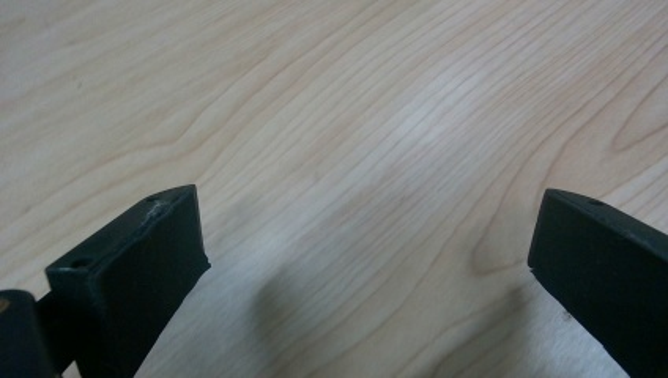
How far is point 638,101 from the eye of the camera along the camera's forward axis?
0.125 metres

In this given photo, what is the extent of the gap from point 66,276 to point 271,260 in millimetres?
66

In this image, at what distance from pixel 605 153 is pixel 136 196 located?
17.5 centimetres

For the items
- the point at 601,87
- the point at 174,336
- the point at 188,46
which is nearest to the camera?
the point at 174,336

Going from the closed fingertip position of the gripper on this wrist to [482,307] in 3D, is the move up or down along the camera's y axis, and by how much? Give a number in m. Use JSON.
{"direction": "down", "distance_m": 0.028}

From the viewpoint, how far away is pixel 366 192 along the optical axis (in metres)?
0.123

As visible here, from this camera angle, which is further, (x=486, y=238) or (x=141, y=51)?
(x=141, y=51)

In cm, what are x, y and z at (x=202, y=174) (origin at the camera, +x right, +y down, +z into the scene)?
(-5.3, -0.6, 13.7)

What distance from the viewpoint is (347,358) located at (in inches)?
3.90

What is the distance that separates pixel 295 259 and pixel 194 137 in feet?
0.237

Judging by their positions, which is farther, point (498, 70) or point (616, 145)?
point (498, 70)

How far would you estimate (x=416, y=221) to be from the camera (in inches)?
4.55

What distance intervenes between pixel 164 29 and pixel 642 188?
22.5 centimetres

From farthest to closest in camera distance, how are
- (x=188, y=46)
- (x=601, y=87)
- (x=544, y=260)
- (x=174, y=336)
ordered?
(x=188, y=46) → (x=601, y=87) → (x=174, y=336) → (x=544, y=260)

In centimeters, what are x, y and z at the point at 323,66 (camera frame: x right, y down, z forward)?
(-0.5, -5.6, 15.5)

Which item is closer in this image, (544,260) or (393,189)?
(544,260)

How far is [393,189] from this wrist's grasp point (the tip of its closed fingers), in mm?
16

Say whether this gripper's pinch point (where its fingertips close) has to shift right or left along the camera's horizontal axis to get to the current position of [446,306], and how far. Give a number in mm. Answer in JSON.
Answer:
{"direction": "right", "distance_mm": 24}

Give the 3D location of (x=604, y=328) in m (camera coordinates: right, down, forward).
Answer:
(0.054, 0.028, 0.068)

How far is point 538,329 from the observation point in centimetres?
9.6

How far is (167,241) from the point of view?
0.075 meters

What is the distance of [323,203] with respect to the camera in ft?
0.404

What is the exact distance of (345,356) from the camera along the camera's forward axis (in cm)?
9.9

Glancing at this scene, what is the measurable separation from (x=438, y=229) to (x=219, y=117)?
10.3 cm

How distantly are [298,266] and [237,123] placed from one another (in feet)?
0.229

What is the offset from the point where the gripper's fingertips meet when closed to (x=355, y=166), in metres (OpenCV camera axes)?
(-0.002, -0.016, 0.015)

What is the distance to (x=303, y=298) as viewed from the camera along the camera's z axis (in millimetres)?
109
